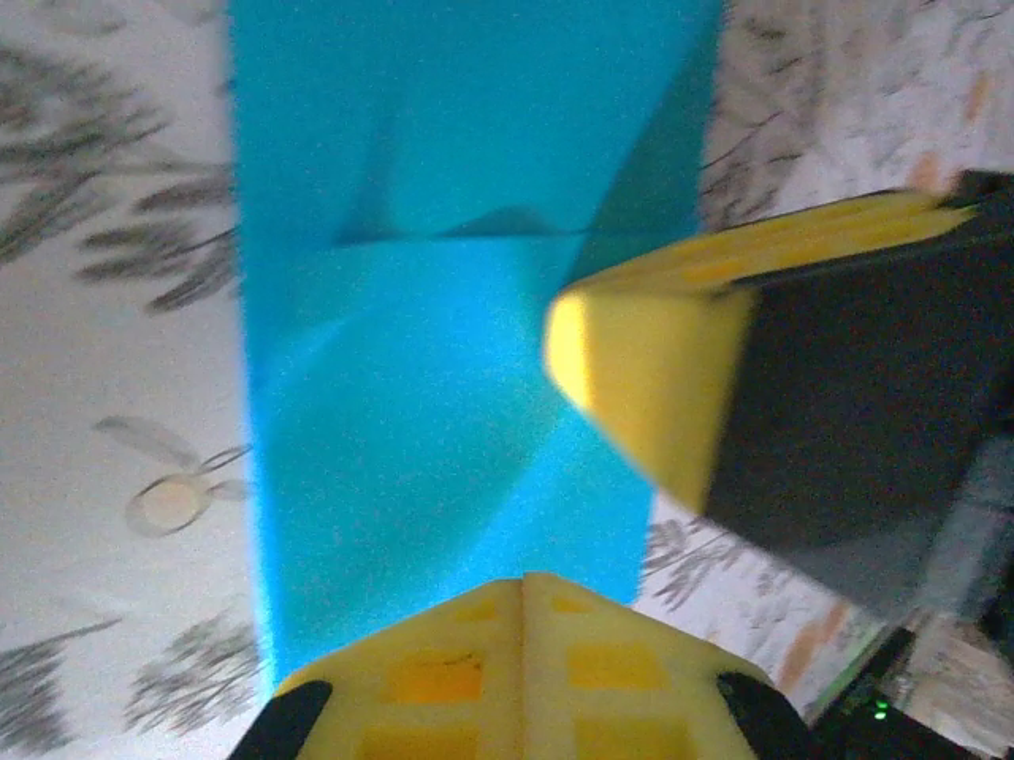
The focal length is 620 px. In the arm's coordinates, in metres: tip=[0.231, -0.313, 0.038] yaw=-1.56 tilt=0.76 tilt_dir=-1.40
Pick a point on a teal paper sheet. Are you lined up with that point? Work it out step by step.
Teal paper sheet: pixel (452, 159)
Going straight down, the gripper lands at: (433, 543)
Offset right in the picture: about 0.007 m
Offset up in the picture: about 0.065 m
Picture right, in the arm's axes = (cos(yaw), sin(yaw)) = (cos(-1.56), sin(-1.56)) = (0.011, -1.000)
Picture up, in the arm's axes = (-sin(yaw), cos(yaw)) = (1.000, 0.011)
Move = offset right * picture right + offset up * picture up = 0.007 * (0.011, -1.000) + 0.065 * (1.000, 0.011) = (0.065, -0.006) m
Goal = tip + move = (0.231, -0.313) + (0.065, -0.006) = (0.296, -0.319) m
Distance to move = sqrt(0.065^2 + (-0.006)^2) = 0.065 m
Lined up (within 0.02 m)? 0.065 >= 0.02, so no
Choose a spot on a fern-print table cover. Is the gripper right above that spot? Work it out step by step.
Fern-print table cover: pixel (846, 95)
Going straight down, the gripper lands at: (433, 543)
Offset right in the picture: about 0.141 m
Offset up in the picture: about 0.080 m
Picture right, in the arm's axes = (cos(yaw), sin(yaw)) = (cos(-1.56), sin(-1.56)) = (0.011, -1.000)
Picture up, in the arm's axes = (-sin(yaw), cos(yaw)) = (1.000, 0.011)
Move = offset right * picture right + offset up * picture up = 0.141 * (0.011, -1.000) + 0.080 * (1.000, 0.011) = (0.082, -0.140) m
Goal = tip + move = (0.231, -0.313) + (0.082, -0.140) = (0.313, -0.453) m
Distance to move = sqrt(0.082^2 + (-0.140)^2) = 0.162 m
Lined up (within 0.02 m)? 0.162 >= 0.02, so no
